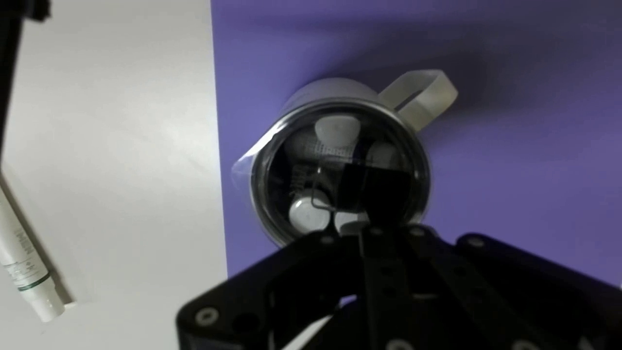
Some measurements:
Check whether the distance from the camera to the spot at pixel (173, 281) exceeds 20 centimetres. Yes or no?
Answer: Yes.
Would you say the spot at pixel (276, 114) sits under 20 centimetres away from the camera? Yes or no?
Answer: No.
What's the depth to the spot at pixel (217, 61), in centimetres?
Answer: 25 centimetres.
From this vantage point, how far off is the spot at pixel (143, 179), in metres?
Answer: 0.28 metres.
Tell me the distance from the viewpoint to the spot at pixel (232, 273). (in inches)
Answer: 12 inches.
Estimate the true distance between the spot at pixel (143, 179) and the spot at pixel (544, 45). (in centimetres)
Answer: 30 centimetres.
